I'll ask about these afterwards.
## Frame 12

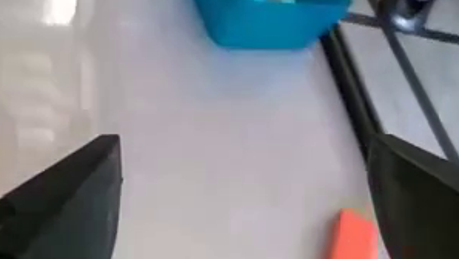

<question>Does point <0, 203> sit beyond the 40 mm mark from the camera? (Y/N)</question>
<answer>Y</answer>
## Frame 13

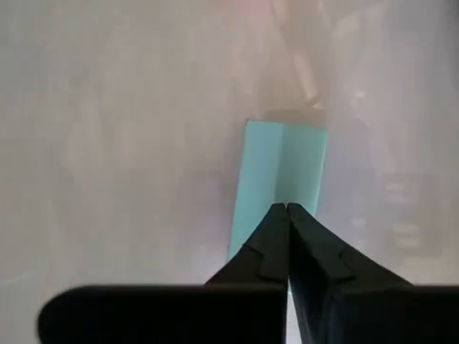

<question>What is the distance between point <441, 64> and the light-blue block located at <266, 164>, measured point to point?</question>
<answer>Roughly 71 mm in a straight line.</answer>
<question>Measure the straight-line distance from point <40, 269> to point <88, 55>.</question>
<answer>Looks like 96 mm.</answer>
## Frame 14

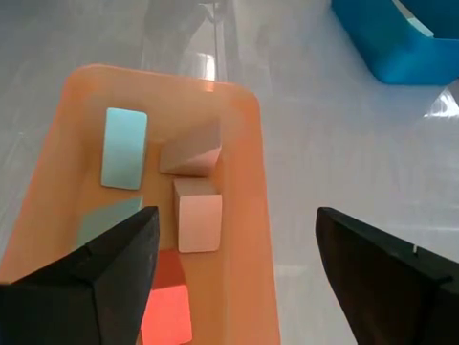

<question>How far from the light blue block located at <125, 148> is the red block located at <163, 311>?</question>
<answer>My estimate is 115 mm.</answer>
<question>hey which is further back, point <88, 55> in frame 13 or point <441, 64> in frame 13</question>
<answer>The farther one is point <88, 55> in frame 13.</answer>
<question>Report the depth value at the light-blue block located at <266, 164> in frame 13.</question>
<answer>Roughly 117 mm.</answer>
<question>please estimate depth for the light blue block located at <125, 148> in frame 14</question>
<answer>223 mm.</answer>
